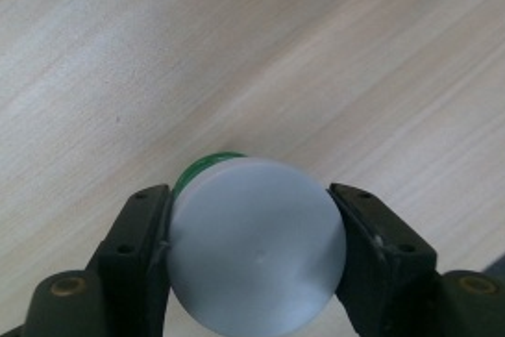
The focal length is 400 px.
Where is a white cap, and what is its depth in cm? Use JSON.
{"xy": [256, 250], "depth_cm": 8.4}
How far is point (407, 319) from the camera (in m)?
0.073
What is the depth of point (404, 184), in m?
0.181
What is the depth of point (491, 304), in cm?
6.2
